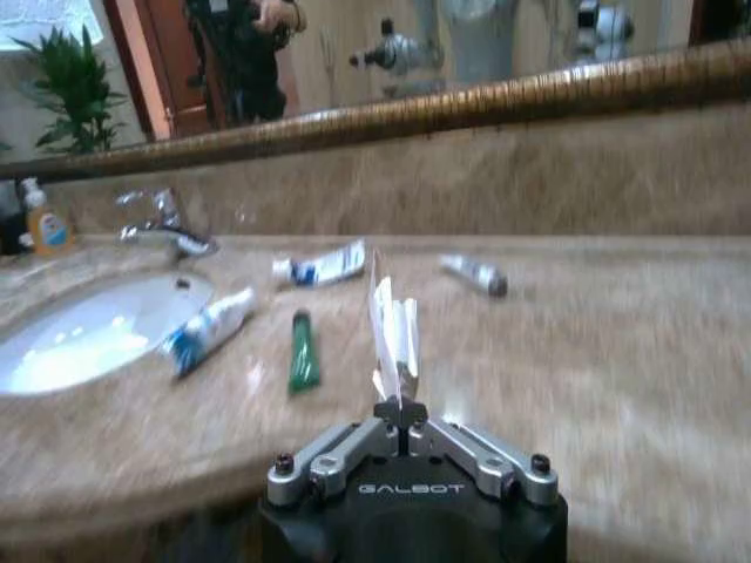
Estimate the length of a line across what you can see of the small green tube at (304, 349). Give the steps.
Physical size ≈ 9.4 cm
Edge pixels: (304, 311), (304, 389)
Size in the image = 389 − 311 = 78 px
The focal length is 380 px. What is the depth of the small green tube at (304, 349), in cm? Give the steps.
Depth = focal length × physical size ÷ size in the image = 380 × 9.4 ÷ 78 = 45.8 cm
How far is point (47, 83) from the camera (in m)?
1.286
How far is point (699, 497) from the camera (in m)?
0.256
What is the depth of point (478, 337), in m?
0.435
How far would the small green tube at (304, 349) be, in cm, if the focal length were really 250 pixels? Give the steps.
Depth = focal length × physical size ÷ size in the image = 250 × 9.4 ÷ 78 = 30.1 cm
